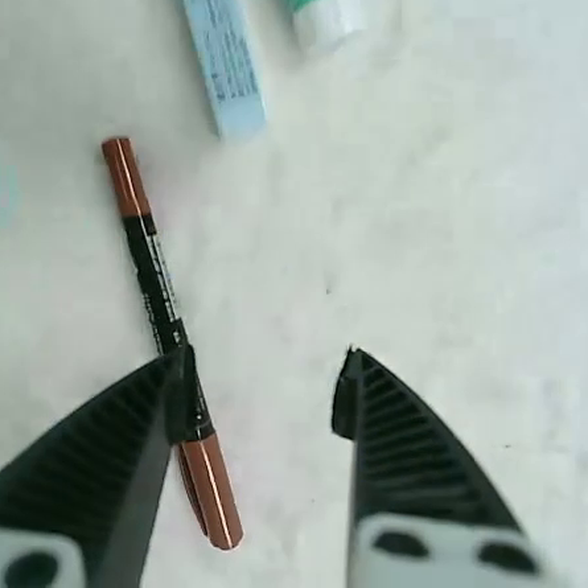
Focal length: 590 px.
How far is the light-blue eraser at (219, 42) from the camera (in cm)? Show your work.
Actual size: about 1.6 cm
Edges: (198, 48), (246, 36)
Apparent size = sqrt((246 - 198)^2 + (48 - 36)^2) = 49 px
Depth = focal length * actual size / apparent size = 590 * 1.6 / 49 = 19.3 cm
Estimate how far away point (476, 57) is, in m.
0.203
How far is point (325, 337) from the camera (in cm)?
21.5
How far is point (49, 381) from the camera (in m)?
0.212
